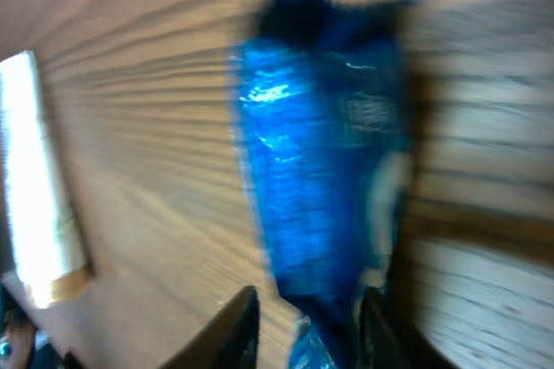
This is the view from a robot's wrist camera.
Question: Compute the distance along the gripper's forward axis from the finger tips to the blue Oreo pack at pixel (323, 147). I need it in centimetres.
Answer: Something like 0.5 cm.

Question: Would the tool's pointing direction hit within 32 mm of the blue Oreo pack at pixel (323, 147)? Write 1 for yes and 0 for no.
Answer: 0

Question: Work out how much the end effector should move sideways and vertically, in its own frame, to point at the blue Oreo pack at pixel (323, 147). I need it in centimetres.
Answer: You'd move 0.4 cm right and 4.5 cm up.

